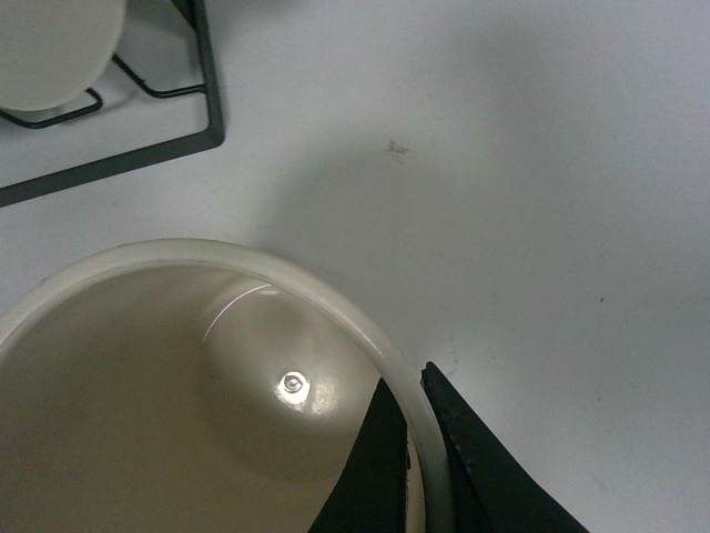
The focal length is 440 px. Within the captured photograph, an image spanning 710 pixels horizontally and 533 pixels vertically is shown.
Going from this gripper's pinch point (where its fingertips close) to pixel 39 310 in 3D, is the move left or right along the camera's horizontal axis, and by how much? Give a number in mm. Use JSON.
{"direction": "left", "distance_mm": 62}

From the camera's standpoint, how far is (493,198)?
0.609 ft

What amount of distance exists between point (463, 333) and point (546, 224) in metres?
0.056

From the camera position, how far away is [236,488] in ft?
0.472

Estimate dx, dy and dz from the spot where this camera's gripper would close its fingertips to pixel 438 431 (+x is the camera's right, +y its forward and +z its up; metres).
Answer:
(0.006, -0.025, -0.005)

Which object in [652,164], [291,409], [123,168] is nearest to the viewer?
[291,409]

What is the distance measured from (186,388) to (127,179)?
12.1 cm

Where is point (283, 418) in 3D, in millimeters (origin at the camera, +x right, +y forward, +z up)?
(-25, 155, -51)

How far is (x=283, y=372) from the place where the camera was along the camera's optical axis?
0.156 meters

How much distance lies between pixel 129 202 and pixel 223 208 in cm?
4.9

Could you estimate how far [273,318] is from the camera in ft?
0.515

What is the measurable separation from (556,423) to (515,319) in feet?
0.137

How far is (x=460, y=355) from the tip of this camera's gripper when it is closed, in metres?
0.084

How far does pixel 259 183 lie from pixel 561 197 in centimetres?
13.2

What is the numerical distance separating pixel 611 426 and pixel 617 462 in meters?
0.013

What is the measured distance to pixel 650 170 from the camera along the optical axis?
0.178 meters

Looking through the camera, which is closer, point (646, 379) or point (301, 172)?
point (646, 379)

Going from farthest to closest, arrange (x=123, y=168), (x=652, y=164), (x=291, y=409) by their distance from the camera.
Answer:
(x=123, y=168)
(x=652, y=164)
(x=291, y=409)

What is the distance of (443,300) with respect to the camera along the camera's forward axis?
0.181 metres

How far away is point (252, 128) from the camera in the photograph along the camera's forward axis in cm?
20.9

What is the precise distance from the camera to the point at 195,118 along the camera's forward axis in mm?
209

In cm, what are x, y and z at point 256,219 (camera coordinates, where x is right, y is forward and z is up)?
(-4.5, 20.1, 2.4)

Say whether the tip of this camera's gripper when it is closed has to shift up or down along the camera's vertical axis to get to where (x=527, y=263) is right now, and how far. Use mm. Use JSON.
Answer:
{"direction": "up", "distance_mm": 26}

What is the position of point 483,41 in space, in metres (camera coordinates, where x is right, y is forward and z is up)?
(0.058, 0.199, 0.105)

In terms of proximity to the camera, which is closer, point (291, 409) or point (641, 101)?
point (291, 409)

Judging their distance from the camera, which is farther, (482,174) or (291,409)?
(482,174)

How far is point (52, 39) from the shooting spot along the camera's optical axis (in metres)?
0.129
